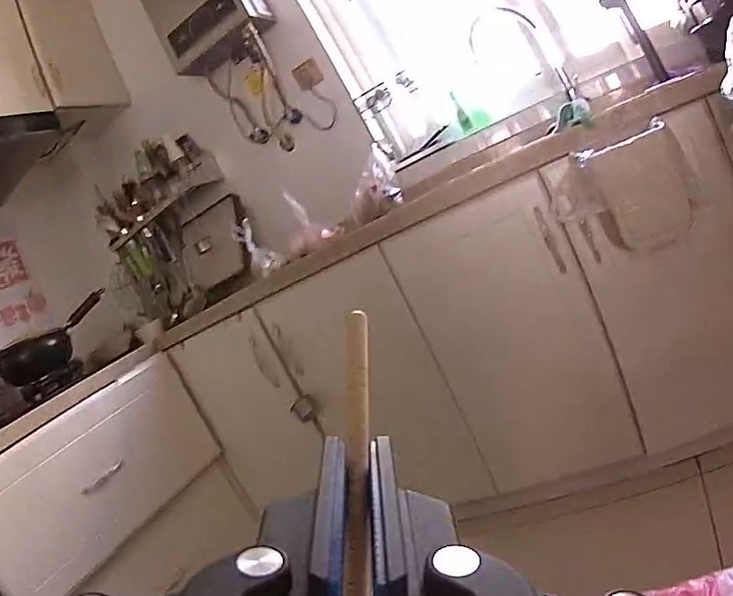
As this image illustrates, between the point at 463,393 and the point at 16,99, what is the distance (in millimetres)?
1615

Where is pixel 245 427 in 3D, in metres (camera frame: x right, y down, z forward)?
(-0.330, 0.349, 1.429)

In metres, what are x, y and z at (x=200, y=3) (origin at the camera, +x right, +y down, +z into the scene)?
(-0.524, -0.949, 1.509)

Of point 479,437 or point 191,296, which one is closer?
point 479,437

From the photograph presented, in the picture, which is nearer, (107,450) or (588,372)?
(588,372)

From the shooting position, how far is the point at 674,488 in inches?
39.25

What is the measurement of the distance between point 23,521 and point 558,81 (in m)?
1.730

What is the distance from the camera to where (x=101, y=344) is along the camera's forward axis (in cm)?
188.0

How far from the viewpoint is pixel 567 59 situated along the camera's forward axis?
55.04 inches

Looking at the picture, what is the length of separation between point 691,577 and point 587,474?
40.0cm

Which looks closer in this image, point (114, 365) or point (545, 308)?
point (545, 308)

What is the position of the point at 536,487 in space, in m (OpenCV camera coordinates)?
(0.404, 0.443, 1.191)

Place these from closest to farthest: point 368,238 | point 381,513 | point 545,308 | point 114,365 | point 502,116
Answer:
point 381,513, point 545,308, point 368,238, point 114,365, point 502,116

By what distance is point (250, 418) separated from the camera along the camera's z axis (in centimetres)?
141.4

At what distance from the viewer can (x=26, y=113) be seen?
4.435ft

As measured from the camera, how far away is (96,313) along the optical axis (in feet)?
6.235

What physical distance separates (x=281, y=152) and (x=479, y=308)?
0.957 metres

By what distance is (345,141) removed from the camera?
1.655 m

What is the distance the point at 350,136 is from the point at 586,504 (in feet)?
4.056

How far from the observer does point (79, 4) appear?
1788 millimetres

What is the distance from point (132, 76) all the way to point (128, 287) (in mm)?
824

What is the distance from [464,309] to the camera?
3.680ft

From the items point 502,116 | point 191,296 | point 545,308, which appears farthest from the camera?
point 191,296
